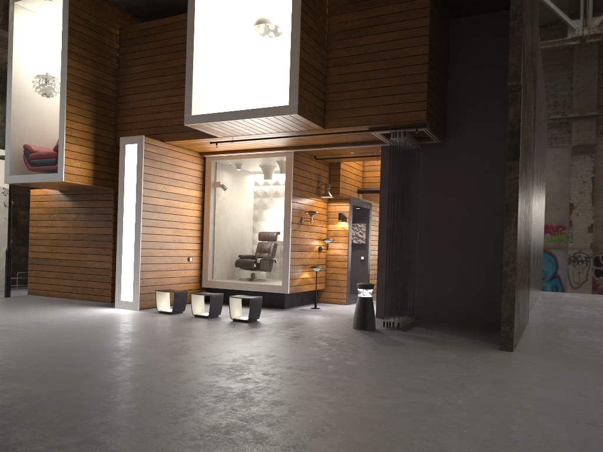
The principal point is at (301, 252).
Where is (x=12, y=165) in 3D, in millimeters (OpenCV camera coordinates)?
(-5429, -1621, 9783)

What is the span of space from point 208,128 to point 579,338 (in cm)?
645

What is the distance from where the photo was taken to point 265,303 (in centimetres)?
1027

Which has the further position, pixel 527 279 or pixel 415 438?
pixel 527 279

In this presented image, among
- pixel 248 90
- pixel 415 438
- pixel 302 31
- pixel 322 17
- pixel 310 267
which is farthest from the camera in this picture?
pixel 310 267

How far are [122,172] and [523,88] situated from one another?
667 centimetres

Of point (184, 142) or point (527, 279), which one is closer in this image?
point (527, 279)

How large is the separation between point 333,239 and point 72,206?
5432 millimetres

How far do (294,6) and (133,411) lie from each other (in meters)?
5.99

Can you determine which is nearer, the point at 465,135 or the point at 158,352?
the point at 158,352

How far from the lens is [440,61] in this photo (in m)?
8.18

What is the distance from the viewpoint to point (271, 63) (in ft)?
31.1

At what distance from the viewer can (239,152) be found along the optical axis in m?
10.2

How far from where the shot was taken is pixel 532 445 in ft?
10.6

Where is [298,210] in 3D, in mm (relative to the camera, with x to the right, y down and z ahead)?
(-63, -796, 10101)

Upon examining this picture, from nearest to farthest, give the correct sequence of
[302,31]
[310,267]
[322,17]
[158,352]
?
1. [158,352]
2. [302,31]
3. [322,17]
4. [310,267]

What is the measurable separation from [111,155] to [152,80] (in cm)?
162

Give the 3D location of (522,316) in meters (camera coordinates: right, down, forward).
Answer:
(3.28, 0.96, 7.75)

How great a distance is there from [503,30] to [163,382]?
748cm

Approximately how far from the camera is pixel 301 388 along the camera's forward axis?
4396 millimetres

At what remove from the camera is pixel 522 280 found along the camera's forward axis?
7.37m

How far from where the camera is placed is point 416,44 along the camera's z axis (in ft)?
24.7

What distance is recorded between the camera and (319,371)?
5036mm
